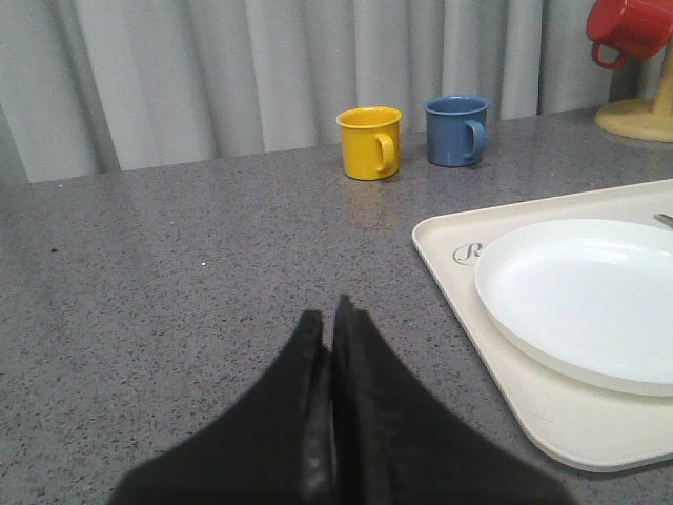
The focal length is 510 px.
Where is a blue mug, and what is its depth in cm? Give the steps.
Position in the image: (454, 116)
Endpoints: (427, 130), (484, 130)
Apparent size = 484 - 427 = 57 px
True size ~ 7.0 cm
Distance from the camera = focal length * true size / apparent size = 510 * 7.0 / 57 = 62.6 cm
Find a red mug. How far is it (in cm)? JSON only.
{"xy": [634, 26], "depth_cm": 58.0}
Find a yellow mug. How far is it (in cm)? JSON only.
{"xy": [370, 128], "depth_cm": 57.1}
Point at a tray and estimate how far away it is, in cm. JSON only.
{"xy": [592, 428], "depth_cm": 27.9}
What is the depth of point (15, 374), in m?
0.36
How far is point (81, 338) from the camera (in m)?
0.39
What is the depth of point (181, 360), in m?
0.36
